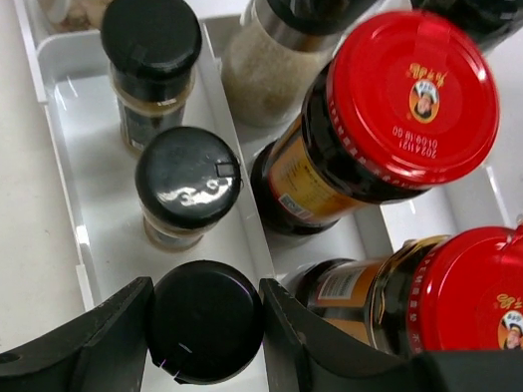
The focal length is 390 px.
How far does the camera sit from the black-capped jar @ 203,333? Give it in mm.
125 mm
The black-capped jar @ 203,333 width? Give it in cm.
4 cm
